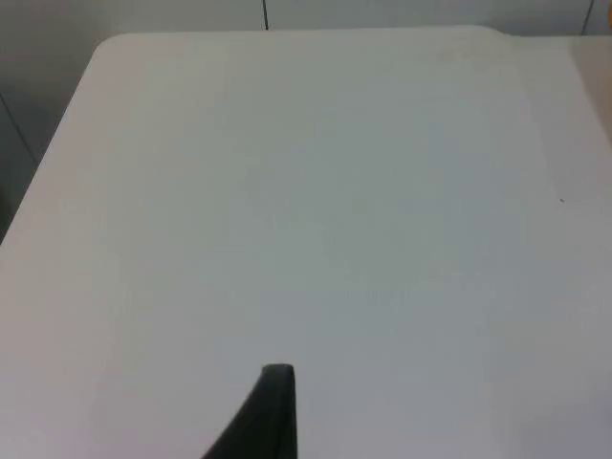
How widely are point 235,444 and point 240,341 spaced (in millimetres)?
365

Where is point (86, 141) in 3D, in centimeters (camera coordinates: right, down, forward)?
(-23.4, -10.4, 62.0)

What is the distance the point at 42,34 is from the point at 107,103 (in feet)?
0.635

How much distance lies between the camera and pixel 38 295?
0.490m

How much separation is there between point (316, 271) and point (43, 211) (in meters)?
0.266

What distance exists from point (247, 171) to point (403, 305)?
0.213m

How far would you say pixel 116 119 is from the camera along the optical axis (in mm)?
644

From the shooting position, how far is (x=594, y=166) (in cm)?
57.0

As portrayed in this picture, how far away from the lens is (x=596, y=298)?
1.543 ft

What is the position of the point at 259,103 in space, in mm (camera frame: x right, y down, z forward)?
(-56, -152, 655)

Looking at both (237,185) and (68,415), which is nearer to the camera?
(68,415)

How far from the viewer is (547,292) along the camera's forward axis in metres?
0.476

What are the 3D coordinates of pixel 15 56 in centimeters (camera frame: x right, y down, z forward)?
(-39.2, -24.4, 78.9)

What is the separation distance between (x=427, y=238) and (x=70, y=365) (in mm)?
309

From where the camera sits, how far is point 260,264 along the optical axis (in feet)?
1.654

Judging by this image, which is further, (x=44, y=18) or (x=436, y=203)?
(x=44, y=18)

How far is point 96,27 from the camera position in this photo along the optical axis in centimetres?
75.7

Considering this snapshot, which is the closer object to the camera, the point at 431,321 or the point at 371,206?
the point at 431,321

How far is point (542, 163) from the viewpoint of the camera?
22.65 inches

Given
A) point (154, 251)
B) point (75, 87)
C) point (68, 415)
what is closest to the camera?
point (68, 415)

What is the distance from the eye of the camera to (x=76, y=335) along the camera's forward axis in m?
0.462

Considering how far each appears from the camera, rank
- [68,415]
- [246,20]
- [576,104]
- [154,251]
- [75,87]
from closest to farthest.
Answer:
[68,415]
[154,251]
[576,104]
[246,20]
[75,87]

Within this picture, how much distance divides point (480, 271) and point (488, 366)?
89mm
